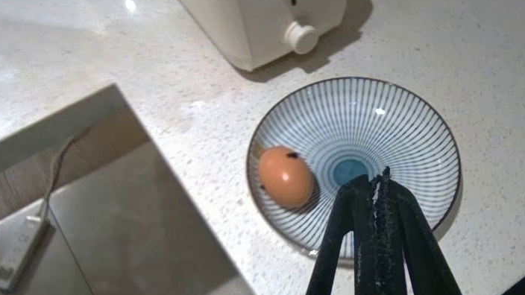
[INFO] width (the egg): 4 cm
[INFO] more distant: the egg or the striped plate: the striped plate
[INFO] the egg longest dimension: 6 cm
